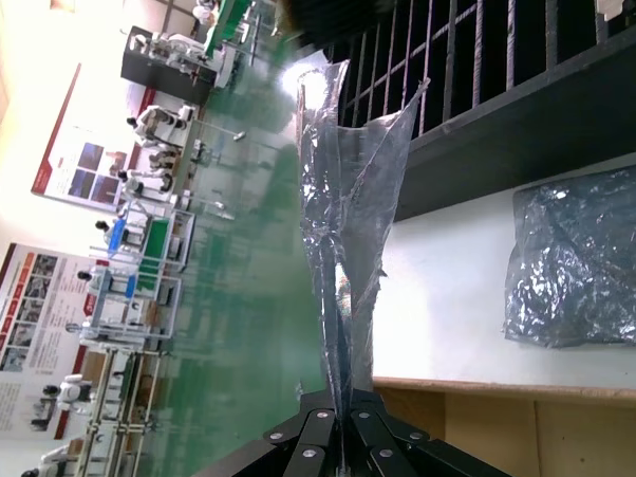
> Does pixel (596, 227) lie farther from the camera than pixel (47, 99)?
no
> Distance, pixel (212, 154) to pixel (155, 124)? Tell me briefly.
Best guess: 216 cm.
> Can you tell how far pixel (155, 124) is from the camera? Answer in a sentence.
I'd say 443 cm.
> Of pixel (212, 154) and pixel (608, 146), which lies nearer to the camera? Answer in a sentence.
The nearer one is pixel (608, 146).
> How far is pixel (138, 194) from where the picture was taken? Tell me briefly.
Maybe 642 cm.
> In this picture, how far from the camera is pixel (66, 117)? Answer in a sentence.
The camera is 656 cm from pixel (66, 117).
